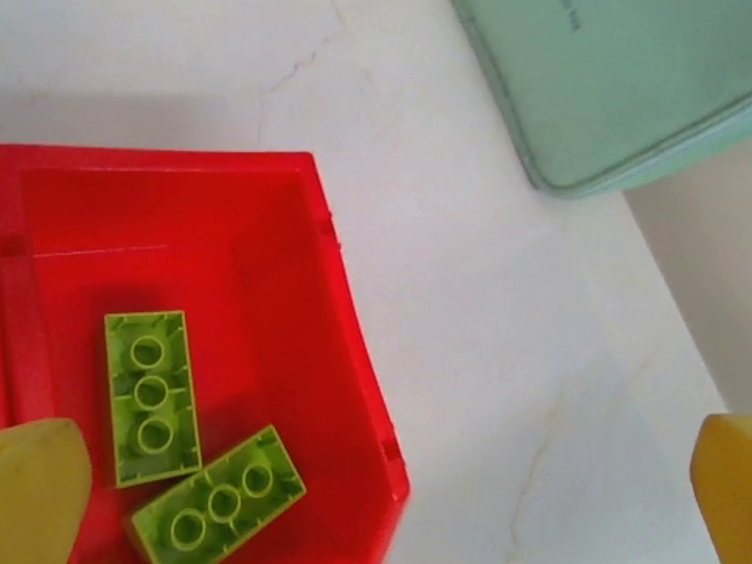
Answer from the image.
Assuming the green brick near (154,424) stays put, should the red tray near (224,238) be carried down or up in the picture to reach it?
Down
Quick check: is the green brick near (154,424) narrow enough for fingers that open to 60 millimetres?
Yep
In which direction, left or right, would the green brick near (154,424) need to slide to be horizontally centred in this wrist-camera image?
Right
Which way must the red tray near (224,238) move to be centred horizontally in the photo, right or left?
Right
